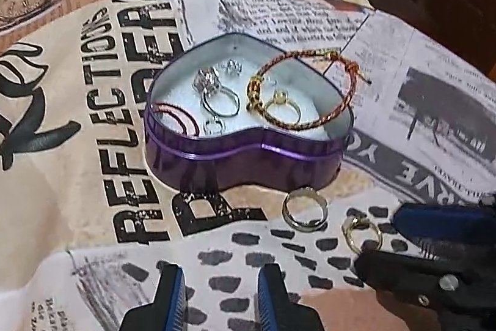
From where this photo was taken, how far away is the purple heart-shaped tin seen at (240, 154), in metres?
0.163 metres
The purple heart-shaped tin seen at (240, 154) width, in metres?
0.097 metres
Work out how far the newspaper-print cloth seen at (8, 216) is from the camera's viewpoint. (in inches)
6.0 inches
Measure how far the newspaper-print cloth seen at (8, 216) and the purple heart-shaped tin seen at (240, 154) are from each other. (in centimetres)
11.1 centimetres
